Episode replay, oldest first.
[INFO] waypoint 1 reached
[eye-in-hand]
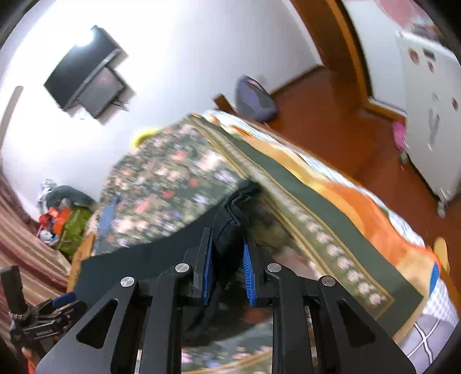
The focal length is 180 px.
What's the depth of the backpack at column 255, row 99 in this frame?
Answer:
129.6 centimetres
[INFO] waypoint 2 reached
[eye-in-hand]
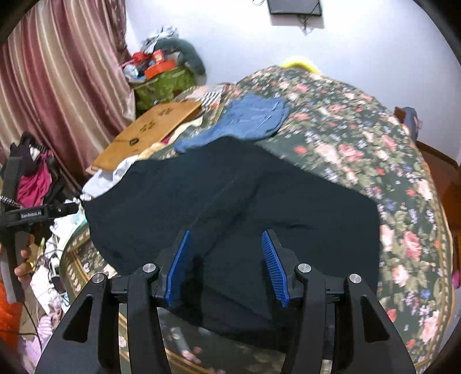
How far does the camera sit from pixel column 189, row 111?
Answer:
71.9 centimetres
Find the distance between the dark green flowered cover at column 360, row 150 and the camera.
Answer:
30.2 centimetres
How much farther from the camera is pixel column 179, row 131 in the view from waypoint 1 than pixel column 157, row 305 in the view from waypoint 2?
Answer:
56.9 centimetres
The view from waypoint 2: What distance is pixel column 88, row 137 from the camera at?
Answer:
113.2 centimetres
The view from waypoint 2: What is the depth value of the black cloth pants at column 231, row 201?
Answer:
19.0 centimetres
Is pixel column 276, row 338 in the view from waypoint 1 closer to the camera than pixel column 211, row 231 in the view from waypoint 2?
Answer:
yes
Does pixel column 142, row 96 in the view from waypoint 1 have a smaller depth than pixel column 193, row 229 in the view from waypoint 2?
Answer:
no
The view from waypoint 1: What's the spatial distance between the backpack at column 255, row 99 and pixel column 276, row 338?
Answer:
150.2 centimetres
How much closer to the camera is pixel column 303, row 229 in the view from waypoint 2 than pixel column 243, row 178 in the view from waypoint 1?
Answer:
15.0 centimetres
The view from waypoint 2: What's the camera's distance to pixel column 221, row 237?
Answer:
16.7 centimetres
